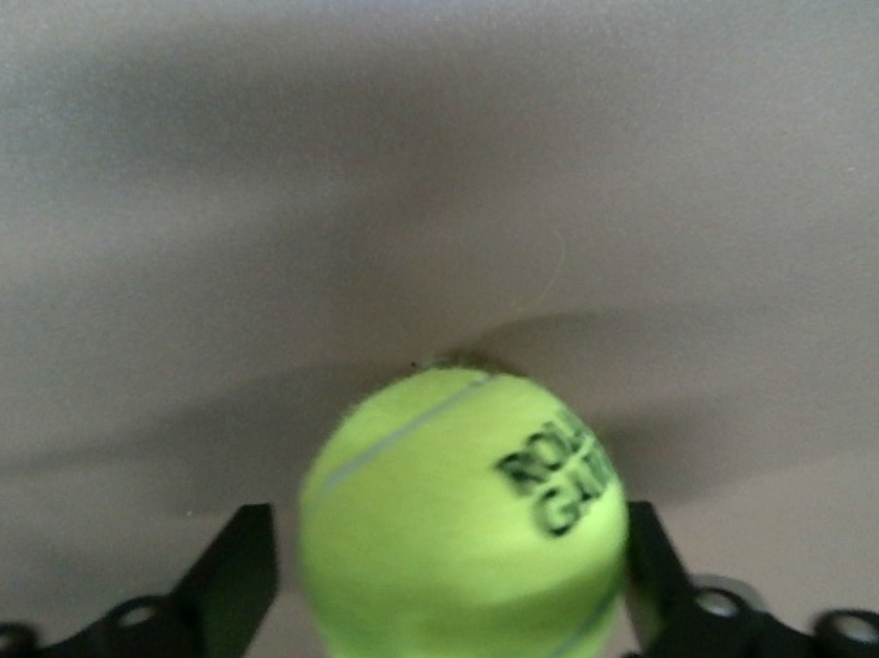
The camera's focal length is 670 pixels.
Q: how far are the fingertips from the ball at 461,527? 2.0 inches
